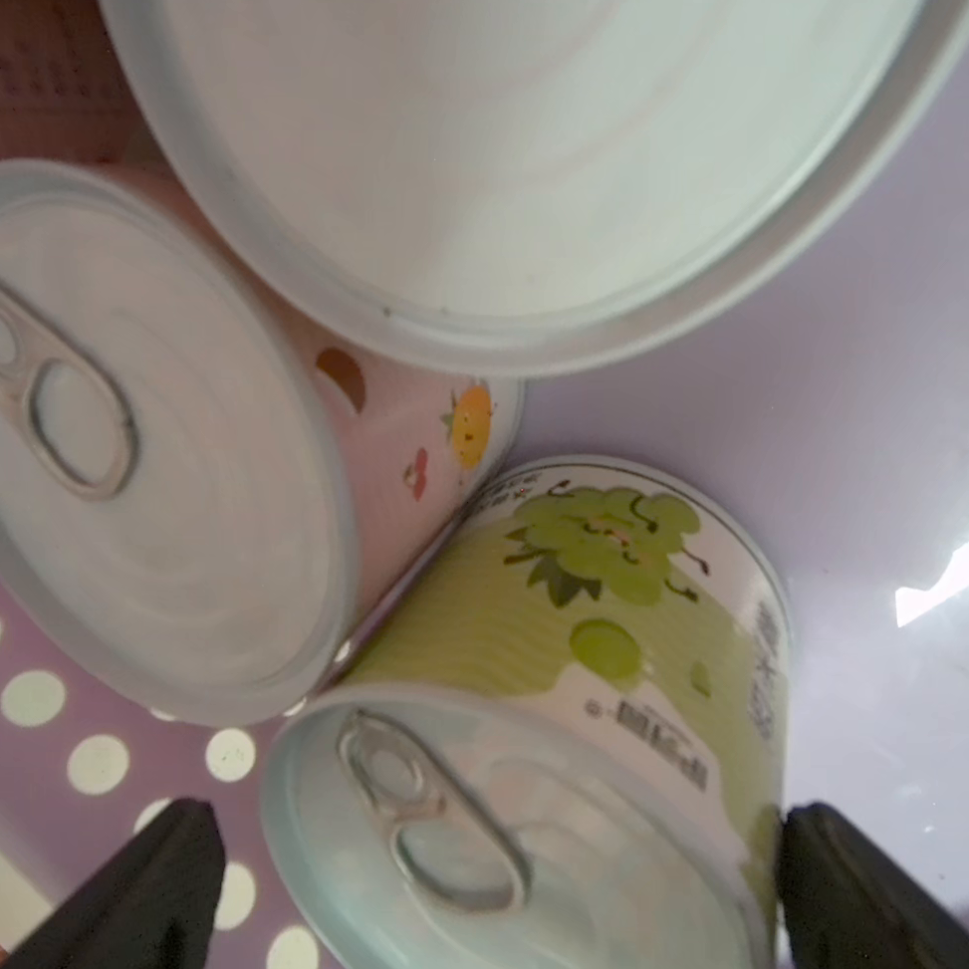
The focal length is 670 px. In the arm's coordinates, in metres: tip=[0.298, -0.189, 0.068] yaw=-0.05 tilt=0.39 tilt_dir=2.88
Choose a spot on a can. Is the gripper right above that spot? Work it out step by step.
Can: pixel (522, 794)
Going straight down, the gripper lands at: (495, 839)
Error right in the picture ≈ 0.007 m
Error up in the picture ≈ 0.017 m
Picture right, in the arm's axes = (cos(yaw), sin(yaw)) = (cos(-0.05), sin(-0.05)) = (0.999, -0.050)
Picture up, in the arm's axes = (-sin(yaw), cos(yaw)) = (0.050, 0.999)
Move = error right · picture right + error up · picture up = 0.007 · (0.999, -0.050) + 0.017 · (0.050, 0.999) = (0.008, 0.017) m
New position = tip + move = (0.298, -0.189) + (0.008, 0.017) = (0.306, -0.172) m
Length of the move = √(0.008² + 0.017²) = 0.019 m
Lined up (within 0.02 m)? 0.019 < 0.02, so yes
